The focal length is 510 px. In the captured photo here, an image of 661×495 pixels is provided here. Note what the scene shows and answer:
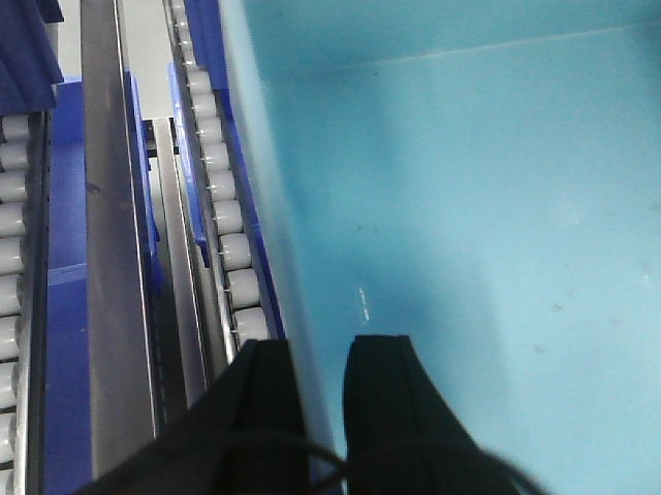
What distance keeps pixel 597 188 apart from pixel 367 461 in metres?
0.176

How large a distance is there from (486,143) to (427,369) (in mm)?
95

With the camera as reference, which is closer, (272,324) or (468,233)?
(468,233)

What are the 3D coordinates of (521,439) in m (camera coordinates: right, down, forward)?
(0.077, 0.082, 0.196)

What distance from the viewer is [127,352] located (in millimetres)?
336

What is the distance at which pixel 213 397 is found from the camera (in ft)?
0.285

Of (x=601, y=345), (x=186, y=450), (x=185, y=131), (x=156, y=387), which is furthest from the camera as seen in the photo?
(x=185, y=131)

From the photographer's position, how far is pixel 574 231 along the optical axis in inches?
7.91

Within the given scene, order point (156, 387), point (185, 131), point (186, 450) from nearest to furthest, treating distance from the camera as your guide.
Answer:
point (186, 450)
point (156, 387)
point (185, 131)

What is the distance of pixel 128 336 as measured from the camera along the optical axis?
343mm

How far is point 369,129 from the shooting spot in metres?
0.211

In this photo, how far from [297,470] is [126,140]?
40.5 cm

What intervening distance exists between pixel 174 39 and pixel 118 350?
34.0 centimetres

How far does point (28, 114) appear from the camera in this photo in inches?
19.56

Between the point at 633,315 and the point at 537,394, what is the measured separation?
0.048 metres

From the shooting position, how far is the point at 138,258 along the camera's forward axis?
0.394 m

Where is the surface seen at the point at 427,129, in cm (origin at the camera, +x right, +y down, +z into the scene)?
(4.4, -3.9, 20.7)

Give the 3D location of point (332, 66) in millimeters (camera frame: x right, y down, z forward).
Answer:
(6, -67, 216)

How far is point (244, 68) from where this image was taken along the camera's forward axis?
130 mm

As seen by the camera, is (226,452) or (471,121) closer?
(226,452)

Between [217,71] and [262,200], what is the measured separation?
0.385 m

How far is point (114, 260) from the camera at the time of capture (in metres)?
0.379

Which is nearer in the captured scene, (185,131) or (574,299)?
(574,299)
